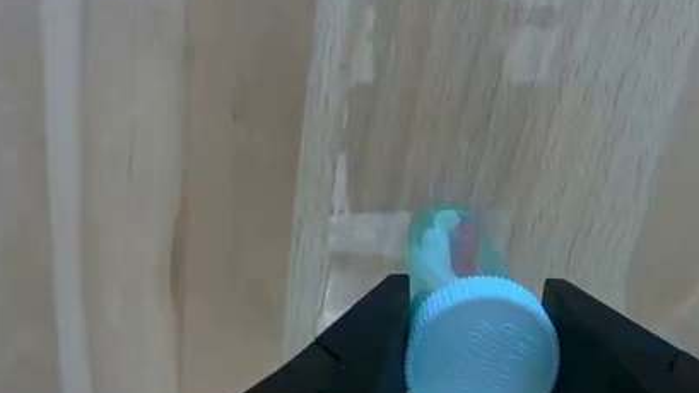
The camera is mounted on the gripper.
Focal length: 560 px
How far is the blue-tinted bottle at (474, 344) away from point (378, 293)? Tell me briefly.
Around 18 mm, point to point.
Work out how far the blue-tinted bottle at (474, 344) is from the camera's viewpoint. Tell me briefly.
Roughly 90 mm.
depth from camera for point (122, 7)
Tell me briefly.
It's about 188 mm away.
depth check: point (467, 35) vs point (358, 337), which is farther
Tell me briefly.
My answer is point (467, 35).
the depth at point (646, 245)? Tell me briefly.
Roughly 144 mm from the viewpoint.
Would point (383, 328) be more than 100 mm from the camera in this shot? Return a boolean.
False
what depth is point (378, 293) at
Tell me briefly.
That's 94 mm.
